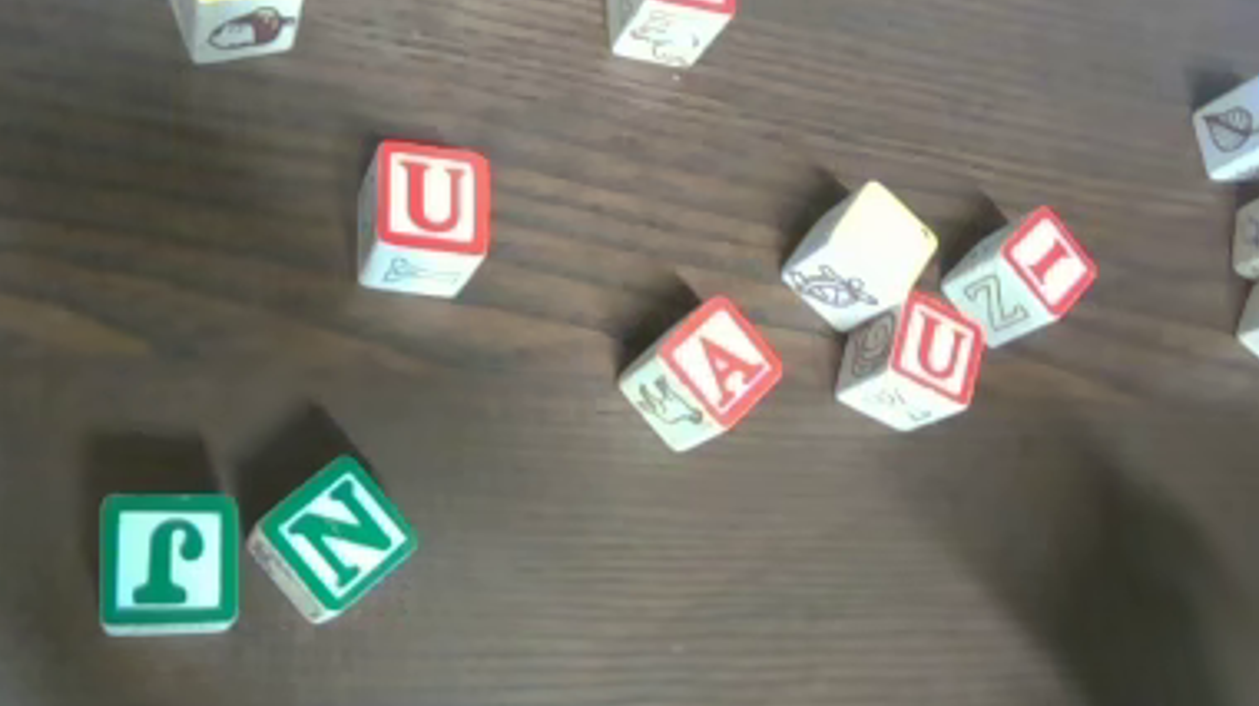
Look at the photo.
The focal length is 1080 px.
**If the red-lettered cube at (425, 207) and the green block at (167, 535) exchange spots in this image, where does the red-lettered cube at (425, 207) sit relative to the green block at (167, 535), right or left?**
left

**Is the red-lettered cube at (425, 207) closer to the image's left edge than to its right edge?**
yes

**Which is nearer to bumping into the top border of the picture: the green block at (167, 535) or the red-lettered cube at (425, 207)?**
the red-lettered cube

